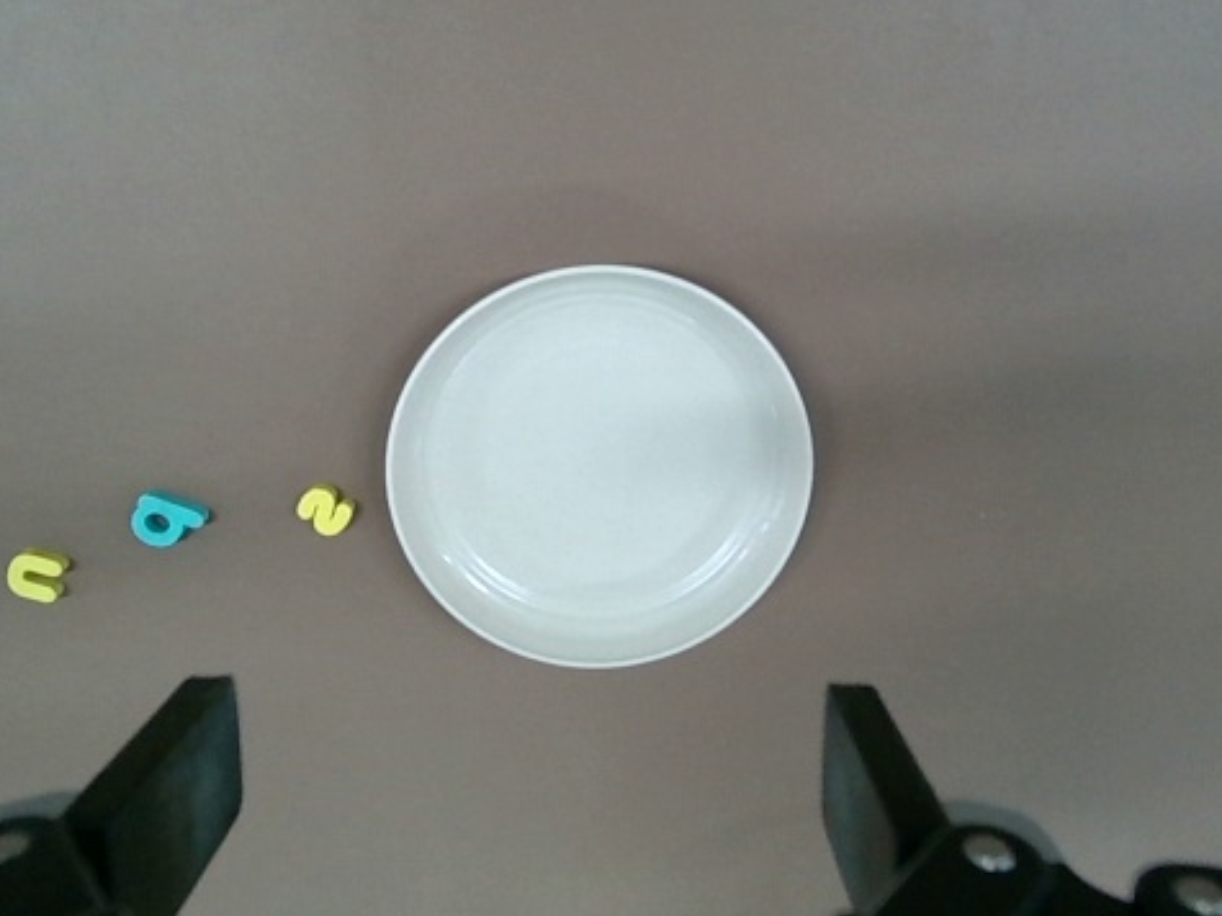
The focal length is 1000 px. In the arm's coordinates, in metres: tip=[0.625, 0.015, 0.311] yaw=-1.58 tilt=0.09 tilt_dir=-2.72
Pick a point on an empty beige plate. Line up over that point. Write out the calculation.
Empty beige plate: pixel (600, 464)
Going straight down, the gripper lands at: (550, 340)
Gap right in the image ≈ 0.023 m
Gap up in the image ≈ -0.062 m
Image right, in the arm's axes = (cos(yaw), sin(yaw)) = (cos(-1.58), sin(-1.58)) = (-0.009, -1.000)
Image up, in the arm's axes = (-sin(yaw), cos(yaw)) = (1.000, -0.009)
Move = gap right × image right + gap up × image up = 0.023 × (-0.009, -1.000) + (-0.062) × (1.000, -0.009) = (-0.062, -0.022) m
Goal = tip + move = (0.625, 0.015) + (-0.062, -0.022) = (0.563, -0.007) m
Length of the move = √((-0.062)² + (-0.022)²) = 0.066 m
Lined up before the move (within 0.02 m)? 0.066 ≥ 0.02, so no
